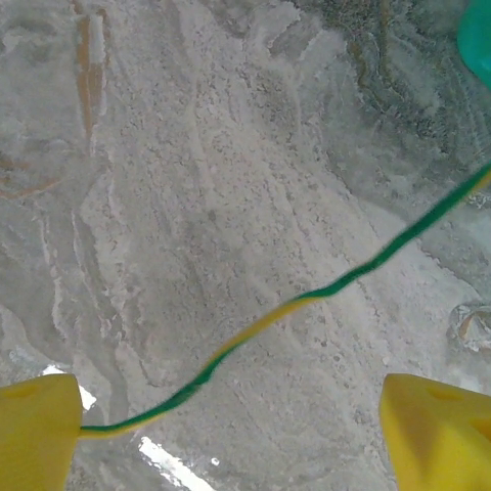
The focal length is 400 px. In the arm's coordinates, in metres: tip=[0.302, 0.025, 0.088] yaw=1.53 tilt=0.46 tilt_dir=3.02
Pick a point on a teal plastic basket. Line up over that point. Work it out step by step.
Teal plastic basket: at (488, 45)
Going straight down, the gripper lands at: (221, 333)
Error right in the picture ≈ 0.102 m
Error up in the picture ≈ 0.113 m
Picture right, in the arm's axes = (cos(yaw), sin(yaw)) = (cos(1.53), sin(1.53)) = (0.041, 0.999)
Picture up, in the arm's axes = (-sin(yaw), cos(yaw)) = (-0.999, 0.041)
Move = error right * picture right + error up * picture up = 0.102 * (0.041, 0.999) + 0.113 * (-0.999, 0.041) = (-0.109, 0.107) m
New position = tip + move = (0.302, 0.025) + (-0.109, 0.107) = (0.193, 0.132) m
Distance to move = sqrt((-0.109)^2 + 0.107^2) = 0.153 m
Lined up to begin with (within 0.02 m)? 0.153 >= 0.02, so no
